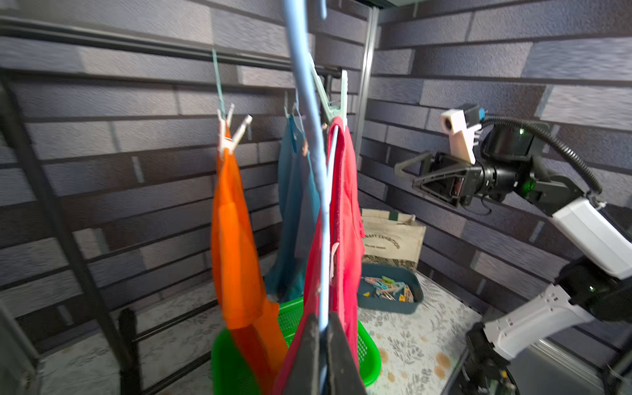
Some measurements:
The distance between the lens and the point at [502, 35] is 644 millimeters.
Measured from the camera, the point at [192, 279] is 816 millimeters away.
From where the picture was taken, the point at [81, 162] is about 525 millimeters away.
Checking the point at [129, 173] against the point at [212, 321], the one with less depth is the point at [129, 173].
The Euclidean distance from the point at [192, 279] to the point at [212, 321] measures 200 millimeters.
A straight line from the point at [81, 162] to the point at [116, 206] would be 127 millimeters long.
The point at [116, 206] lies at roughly 598 millimeters from the camera.
